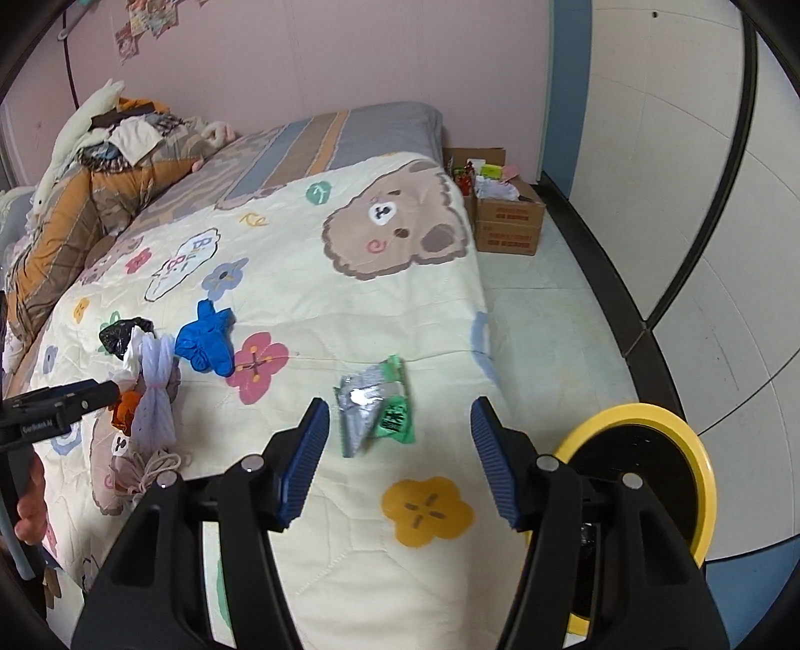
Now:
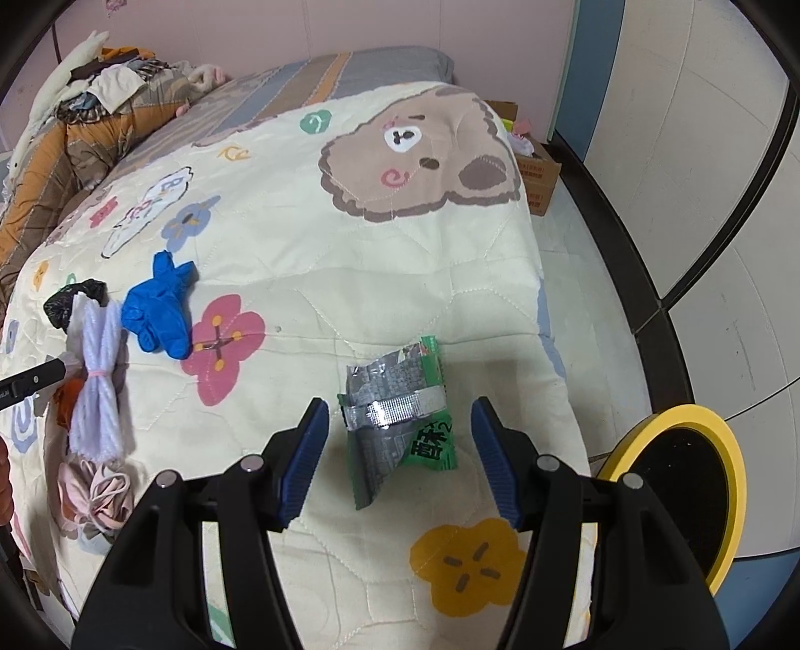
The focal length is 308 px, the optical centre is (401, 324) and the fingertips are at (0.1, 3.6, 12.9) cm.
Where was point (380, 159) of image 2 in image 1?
[366, 231]
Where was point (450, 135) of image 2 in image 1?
[418, 207]
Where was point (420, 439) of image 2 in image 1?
[386, 418]
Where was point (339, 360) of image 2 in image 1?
[337, 373]
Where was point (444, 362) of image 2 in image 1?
[407, 373]
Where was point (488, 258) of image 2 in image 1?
[438, 301]
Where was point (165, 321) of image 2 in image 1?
[214, 349]
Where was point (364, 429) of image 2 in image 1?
[349, 409]
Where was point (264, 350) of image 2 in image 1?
[288, 367]
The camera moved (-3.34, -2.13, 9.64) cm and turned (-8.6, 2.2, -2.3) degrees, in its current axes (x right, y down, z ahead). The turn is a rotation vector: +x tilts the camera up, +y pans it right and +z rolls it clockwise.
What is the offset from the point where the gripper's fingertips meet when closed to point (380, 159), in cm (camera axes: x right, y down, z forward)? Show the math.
Same point in image 1: (366, 231)
Lens distortion: significant, but it mostly cancels in the depth
With the camera's turn undone = (366, 231) rotated by (8.6, -2.2, 2.3) degrees = (356, 175)
Disparity in x = 356 − 380 = -24 px
Pixels from centre = 356 − 401 = -45 px
Depth = (focal length × move right − pixels from centre × move ahead) ÷ disparity = (308 × (-3.34) − (-45) × 9.64) ÷ (-24) = (-1028.72 − (-433.8)) ÷ (-24) = -594.92 ÷ (-24) = 24.8 cm
Right of the camera ≈ -1.9 cm
Down from the camera ≈ -14.8 cm
From the fingertips = (right, down, depth) − fingertips = (-1.9, -14.8, 24.8) − (0.1, 3.6, 12.9) = (-2.0, -18.4, 11.9) cm
Between the fingers? no
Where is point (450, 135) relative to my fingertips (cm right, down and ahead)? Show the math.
Same point in image 1: (418, 207)
Lens distortion: too large to triangulate
Depth ≈ 24.8 cm
Right of the camera ≈ 4.6 cm
Down from the camera ≈ -17.8 cm
From the fingertips = (right, down, depth) − fingertips = (4.6, -17.8, 24.8) − (0.1, 3.6, 12.9) = (4.5, -21.4, 11.9) cm
Between the fingers? no
